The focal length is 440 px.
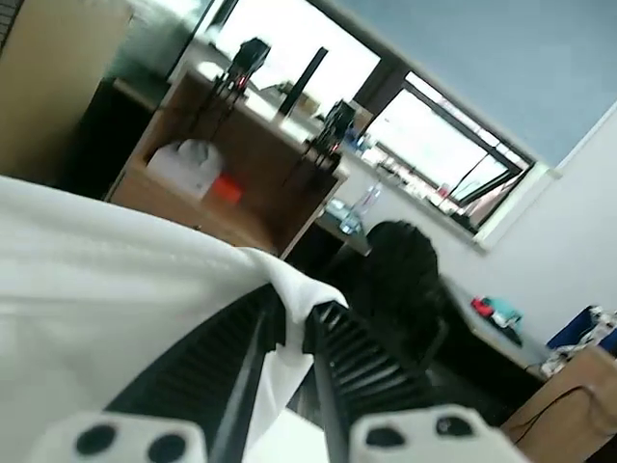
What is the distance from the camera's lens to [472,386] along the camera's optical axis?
2239 millimetres

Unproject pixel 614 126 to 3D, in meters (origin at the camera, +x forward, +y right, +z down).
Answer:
(2.274, 1.617, -0.516)

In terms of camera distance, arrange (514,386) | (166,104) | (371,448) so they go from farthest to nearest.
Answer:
(514,386)
(166,104)
(371,448)

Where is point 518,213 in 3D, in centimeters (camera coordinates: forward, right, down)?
(240.3, 117.4, -6.8)

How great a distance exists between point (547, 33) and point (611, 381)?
65.67 inches

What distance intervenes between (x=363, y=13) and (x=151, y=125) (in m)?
1.473

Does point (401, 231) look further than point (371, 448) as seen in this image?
Yes

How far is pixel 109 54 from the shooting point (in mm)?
1478

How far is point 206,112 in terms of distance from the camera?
5.023 ft

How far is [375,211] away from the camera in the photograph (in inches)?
99.21

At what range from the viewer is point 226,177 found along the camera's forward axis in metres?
1.592

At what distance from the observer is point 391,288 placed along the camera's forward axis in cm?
218.4

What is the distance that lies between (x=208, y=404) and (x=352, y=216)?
2237 mm

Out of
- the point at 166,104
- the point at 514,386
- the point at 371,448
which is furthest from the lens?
the point at 514,386

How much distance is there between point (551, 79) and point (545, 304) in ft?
3.975

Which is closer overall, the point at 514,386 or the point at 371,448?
the point at 371,448

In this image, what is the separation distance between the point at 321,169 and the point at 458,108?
1221 mm

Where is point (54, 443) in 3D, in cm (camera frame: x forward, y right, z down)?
(7.0, -4.0, 3.5)

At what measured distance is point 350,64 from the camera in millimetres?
2376

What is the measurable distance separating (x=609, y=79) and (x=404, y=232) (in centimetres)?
130.2

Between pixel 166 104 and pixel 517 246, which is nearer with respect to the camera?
pixel 166 104

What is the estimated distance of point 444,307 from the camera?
223.3cm

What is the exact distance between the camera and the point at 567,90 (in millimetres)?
2263
